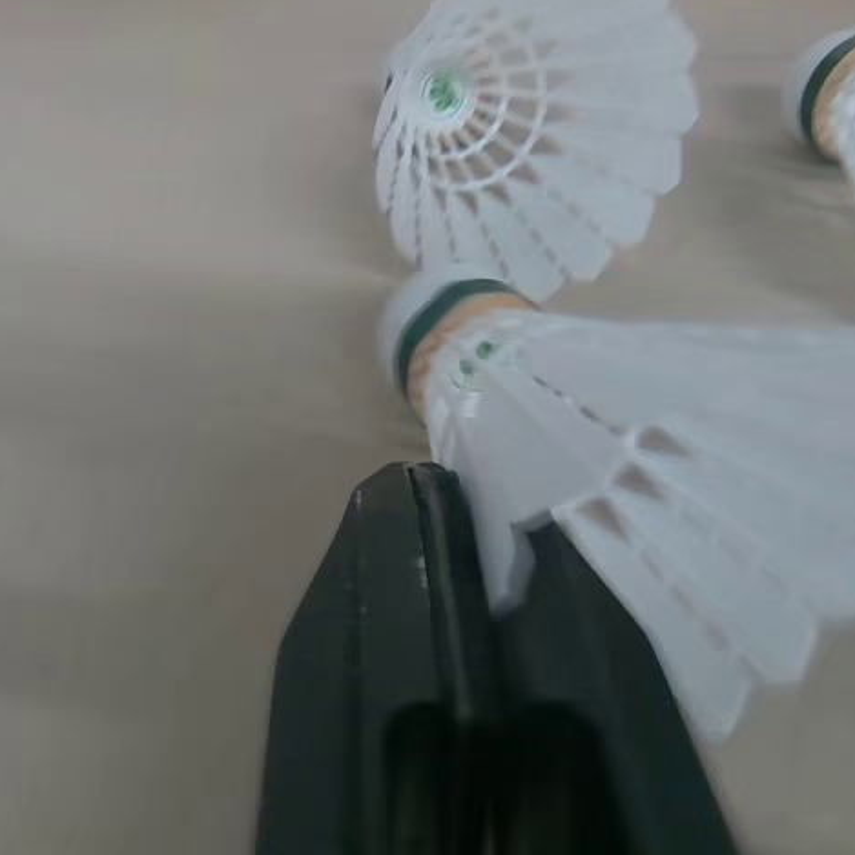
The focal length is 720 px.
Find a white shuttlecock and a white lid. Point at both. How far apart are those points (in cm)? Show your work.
White shuttlecock: pixel (540, 106), depth ≈ 16.3 cm
White lid: pixel (806, 62), depth ≈ 17.1 cm
Gap across the image ≈ 6.8 cm
Depth gap = 17.1 − 16.3 = 0.8 cm
Straight-line distance = √(gap across the image² + depth gap²) = √(6.8² + 0.8²) = 6.8 cm
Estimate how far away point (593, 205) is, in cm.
15.7
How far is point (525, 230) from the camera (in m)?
0.160
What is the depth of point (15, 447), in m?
0.141
